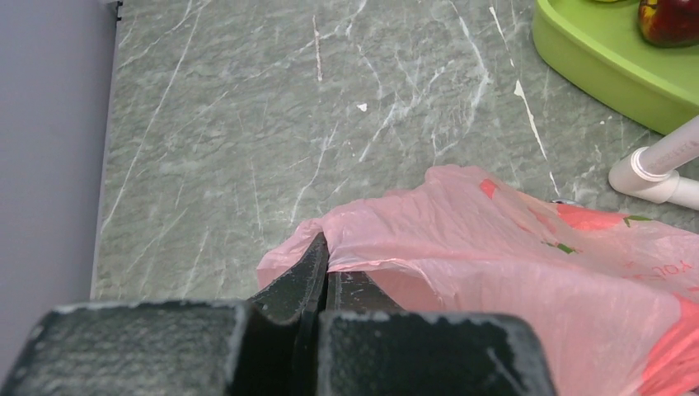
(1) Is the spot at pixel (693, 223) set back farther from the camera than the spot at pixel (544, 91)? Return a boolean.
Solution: False
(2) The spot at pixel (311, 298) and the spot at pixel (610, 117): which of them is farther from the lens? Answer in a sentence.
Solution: When the spot at pixel (311, 298) and the spot at pixel (610, 117) are compared by camera distance, the farther is the spot at pixel (610, 117).
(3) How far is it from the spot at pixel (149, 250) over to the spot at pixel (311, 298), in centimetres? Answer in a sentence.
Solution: The segment joining the spot at pixel (149, 250) and the spot at pixel (311, 298) has a length of 37.9 centimetres.
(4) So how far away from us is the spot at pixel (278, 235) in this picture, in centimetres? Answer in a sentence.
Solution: The range from the camera to the spot at pixel (278, 235) is 38.2 centimetres.
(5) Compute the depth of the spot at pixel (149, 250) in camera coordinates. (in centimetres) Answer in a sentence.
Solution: The z-distance from the camera to the spot at pixel (149, 250) is 39.5 centimetres.
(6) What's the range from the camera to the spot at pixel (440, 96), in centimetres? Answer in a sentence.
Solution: In camera coordinates, the spot at pixel (440, 96) has a depth of 40.9 centimetres.
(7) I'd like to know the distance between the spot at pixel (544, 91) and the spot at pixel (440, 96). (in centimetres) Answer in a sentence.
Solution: A string stretched from the spot at pixel (544, 91) to the spot at pixel (440, 96) would measure 11.4 centimetres.
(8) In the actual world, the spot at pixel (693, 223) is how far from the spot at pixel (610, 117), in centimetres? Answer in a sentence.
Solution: The vector from the spot at pixel (693, 223) to the spot at pixel (610, 117) has a length of 12.8 centimetres.
